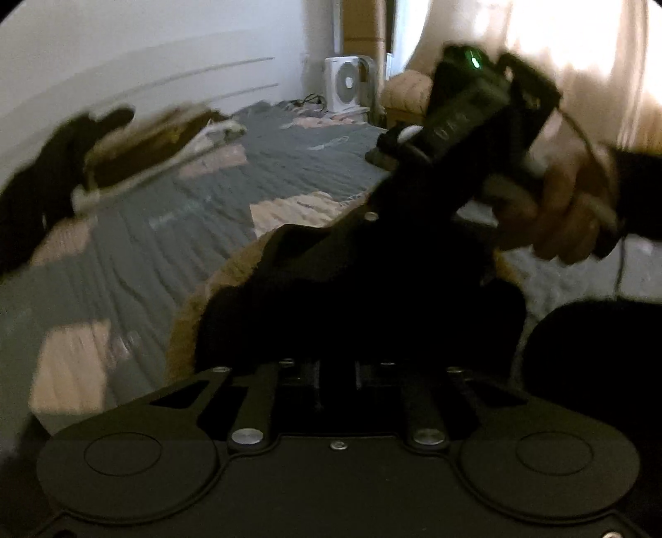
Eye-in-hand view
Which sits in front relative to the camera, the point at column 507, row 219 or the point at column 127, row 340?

The point at column 507, row 219.

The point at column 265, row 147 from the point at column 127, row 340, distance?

796 millimetres.

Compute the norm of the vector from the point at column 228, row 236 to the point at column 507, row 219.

526 millimetres.

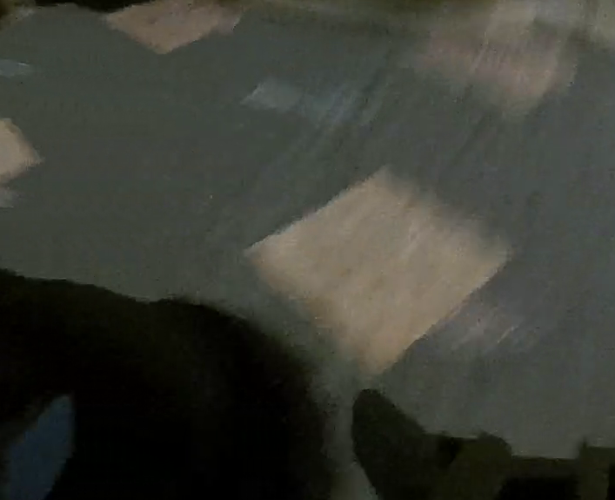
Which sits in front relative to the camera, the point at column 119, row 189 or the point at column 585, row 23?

The point at column 119, row 189.

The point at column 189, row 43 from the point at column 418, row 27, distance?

381 millimetres.

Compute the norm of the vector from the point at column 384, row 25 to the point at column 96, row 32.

499 millimetres.

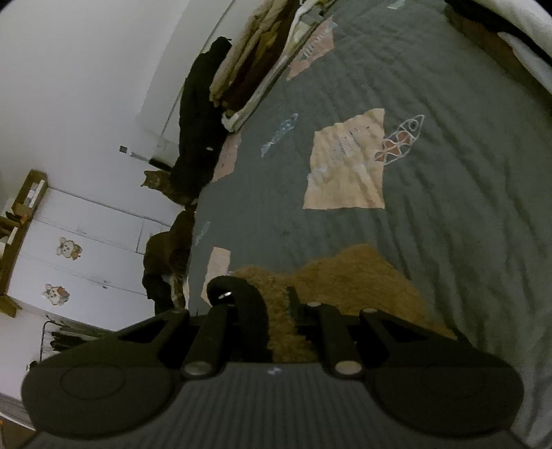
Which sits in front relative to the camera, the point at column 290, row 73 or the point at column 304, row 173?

The point at column 304, row 173.

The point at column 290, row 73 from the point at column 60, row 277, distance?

2226 millimetres.

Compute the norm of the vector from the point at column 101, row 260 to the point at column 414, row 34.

2447 millimetres.

